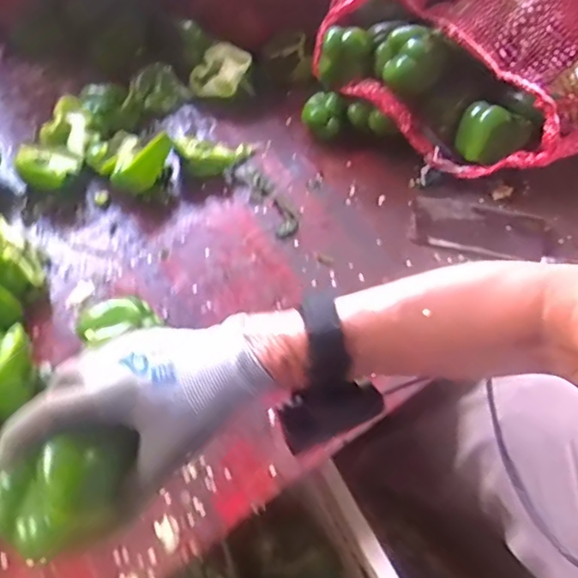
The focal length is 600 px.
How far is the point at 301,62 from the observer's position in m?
0.85

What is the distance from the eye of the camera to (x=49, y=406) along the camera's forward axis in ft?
1.19

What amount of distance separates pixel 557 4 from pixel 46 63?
0.73 meters

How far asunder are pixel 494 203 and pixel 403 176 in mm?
123

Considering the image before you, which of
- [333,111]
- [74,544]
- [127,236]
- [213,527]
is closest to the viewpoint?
[74,544]

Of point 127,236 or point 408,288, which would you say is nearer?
point 408,288

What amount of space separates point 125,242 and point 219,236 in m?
0.11

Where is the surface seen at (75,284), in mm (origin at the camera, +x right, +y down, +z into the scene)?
(-240, -7, 669)

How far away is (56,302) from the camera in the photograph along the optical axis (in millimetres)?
655

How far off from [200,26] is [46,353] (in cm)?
53.2

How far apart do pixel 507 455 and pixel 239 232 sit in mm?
373

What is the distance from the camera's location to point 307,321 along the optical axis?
0.40 meters

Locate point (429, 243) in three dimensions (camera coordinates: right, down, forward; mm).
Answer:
(172, -58, 737)

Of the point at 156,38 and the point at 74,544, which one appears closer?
the point at 74,544

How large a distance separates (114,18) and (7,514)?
2.432 feet

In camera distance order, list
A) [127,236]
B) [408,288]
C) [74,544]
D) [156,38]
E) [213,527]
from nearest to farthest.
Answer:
[74,544]
[408,288]
[213,527]
[127,236]
[156,38]

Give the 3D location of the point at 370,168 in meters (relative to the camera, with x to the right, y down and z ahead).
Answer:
(0.110, -0.165, 0.805)

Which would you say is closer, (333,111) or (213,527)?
(213,527)

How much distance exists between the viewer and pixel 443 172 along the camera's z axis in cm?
79.6

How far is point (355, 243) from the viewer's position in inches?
28.89

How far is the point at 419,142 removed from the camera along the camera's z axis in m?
0.78

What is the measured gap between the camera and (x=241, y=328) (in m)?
0.40

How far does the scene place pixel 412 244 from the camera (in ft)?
2.42
